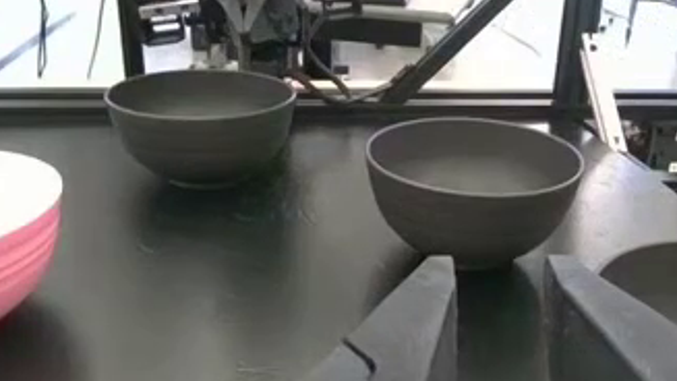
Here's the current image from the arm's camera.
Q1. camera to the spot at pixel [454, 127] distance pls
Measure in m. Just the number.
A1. 0.522

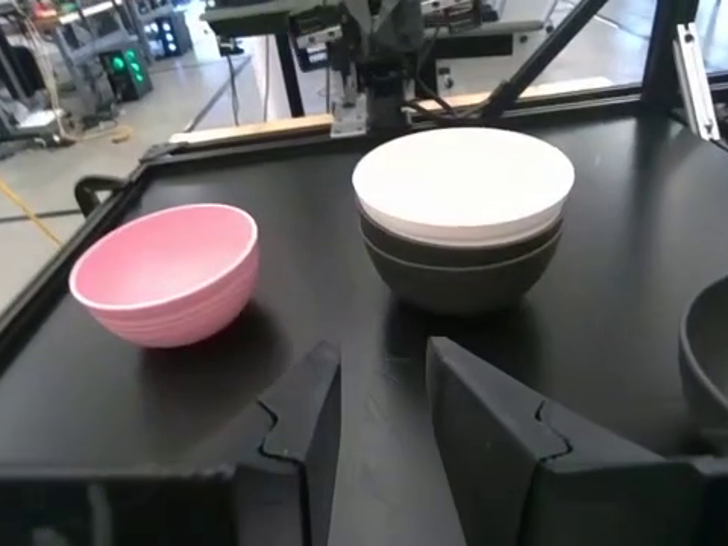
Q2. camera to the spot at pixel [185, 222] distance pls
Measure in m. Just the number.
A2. 0.452

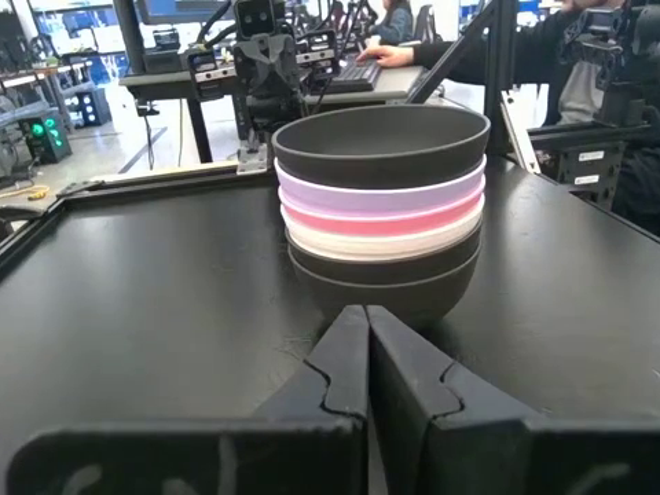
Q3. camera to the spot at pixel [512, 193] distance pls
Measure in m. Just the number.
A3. 0.611

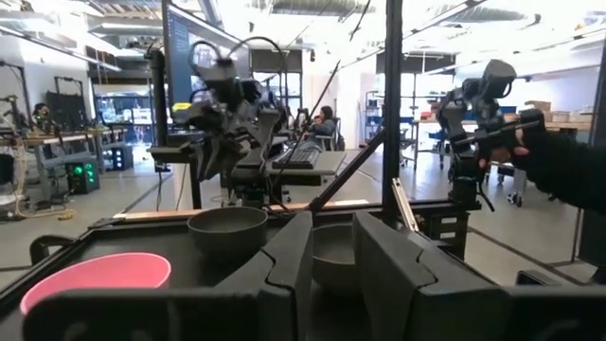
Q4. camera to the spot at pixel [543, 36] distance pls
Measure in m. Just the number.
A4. 4.599

